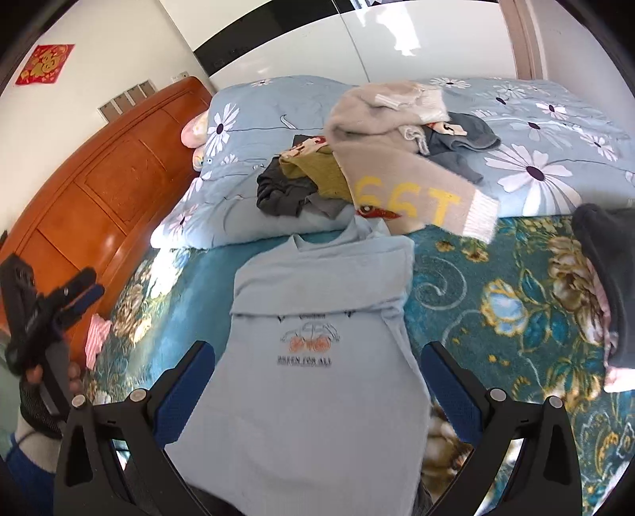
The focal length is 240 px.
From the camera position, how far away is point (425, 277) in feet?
1.121

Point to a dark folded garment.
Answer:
(603, 270)

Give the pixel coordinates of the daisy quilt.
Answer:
(535, 131)

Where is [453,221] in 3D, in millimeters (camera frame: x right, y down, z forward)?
(224, -83, 347)

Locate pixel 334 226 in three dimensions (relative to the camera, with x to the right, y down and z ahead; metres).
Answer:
(0.036, -0.089, 0.467)

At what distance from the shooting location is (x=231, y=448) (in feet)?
0.900

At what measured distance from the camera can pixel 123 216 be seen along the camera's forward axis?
811 mm

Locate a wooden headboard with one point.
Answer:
(111, 187)

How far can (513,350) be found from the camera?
21.8cm

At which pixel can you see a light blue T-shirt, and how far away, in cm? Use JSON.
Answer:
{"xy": [318, 357], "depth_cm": 33.5}

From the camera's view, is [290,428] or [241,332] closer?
[290,428]

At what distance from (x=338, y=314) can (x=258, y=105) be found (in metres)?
0.929

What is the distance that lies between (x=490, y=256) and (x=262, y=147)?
819 millimetres

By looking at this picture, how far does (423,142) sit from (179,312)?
2.227 feet

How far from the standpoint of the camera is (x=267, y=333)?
402 mm

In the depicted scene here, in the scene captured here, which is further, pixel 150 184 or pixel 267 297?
pixel 150 184

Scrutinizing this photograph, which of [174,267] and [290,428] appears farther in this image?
[174,267]

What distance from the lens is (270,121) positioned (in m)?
0.820

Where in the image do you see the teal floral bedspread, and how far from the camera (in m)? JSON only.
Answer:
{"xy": [496, 309], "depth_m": 0.261}

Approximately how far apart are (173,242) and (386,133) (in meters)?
0.710

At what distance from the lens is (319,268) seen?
1.409 ft

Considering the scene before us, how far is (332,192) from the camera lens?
438mm
